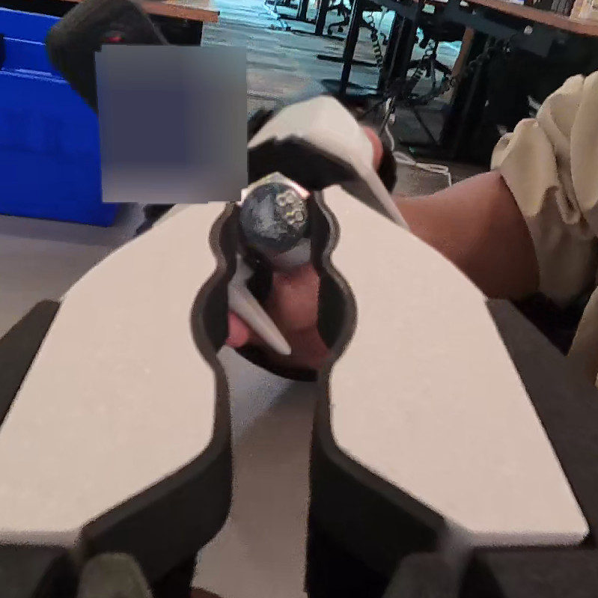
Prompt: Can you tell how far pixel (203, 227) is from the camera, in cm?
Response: 11.2 cm

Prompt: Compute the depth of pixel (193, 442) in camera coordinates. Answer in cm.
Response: 7.4 cm

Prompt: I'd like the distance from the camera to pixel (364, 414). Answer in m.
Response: 0.078 m

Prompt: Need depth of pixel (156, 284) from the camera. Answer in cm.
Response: 9.7 cm

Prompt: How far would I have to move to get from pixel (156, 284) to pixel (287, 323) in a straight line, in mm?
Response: 147 mm

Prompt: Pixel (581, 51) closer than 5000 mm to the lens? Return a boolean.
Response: true

